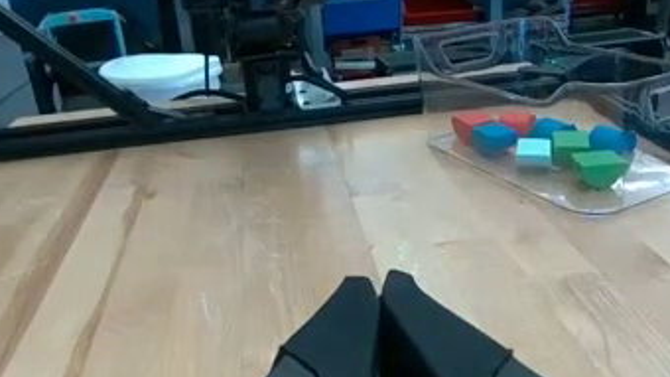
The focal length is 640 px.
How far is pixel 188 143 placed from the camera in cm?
71.8

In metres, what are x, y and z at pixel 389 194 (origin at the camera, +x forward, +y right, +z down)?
(0.559, 0.047, 0.005)

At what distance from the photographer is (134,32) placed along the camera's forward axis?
8.392 feet

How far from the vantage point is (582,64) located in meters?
0.682

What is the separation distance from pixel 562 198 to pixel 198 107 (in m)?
0.440

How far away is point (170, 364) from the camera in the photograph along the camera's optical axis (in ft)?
1.205

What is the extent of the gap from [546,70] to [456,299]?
401 mm

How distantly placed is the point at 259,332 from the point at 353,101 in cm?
43.2

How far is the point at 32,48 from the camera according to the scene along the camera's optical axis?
2.259 feet

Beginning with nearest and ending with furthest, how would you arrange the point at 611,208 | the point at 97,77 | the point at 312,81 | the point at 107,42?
the point at 611,208
the point at 97,77
the point at 312,81
the point at 107,42

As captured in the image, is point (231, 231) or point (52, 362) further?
point (231, 231)

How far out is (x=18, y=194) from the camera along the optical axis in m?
0.621

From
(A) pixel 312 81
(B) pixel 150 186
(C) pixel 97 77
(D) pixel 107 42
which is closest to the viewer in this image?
(B) pixel 150 186

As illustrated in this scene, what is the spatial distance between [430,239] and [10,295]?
30.8 cm

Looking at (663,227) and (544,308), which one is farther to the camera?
(663,227)

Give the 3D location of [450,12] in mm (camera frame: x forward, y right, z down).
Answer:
(3924, 704, -1075)

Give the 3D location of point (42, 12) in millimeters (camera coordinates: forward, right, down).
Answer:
(2516, -1177, -704)

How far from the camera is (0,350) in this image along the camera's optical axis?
1.281ft

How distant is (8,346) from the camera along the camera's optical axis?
15.51 inches

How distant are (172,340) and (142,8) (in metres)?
2.394

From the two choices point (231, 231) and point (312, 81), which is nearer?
point (231, 231)

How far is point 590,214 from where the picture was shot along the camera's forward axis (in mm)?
498

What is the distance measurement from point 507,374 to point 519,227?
1.419ft
